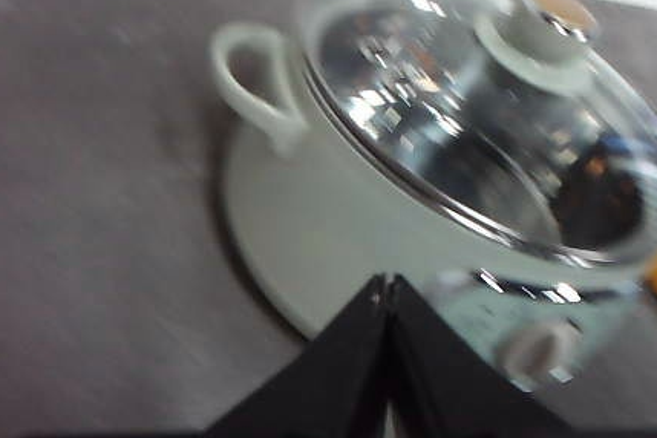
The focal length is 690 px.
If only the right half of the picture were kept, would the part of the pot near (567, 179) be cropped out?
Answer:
no
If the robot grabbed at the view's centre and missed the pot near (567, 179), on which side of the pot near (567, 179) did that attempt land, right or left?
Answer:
left
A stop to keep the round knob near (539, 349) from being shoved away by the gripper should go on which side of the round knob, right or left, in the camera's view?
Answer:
right
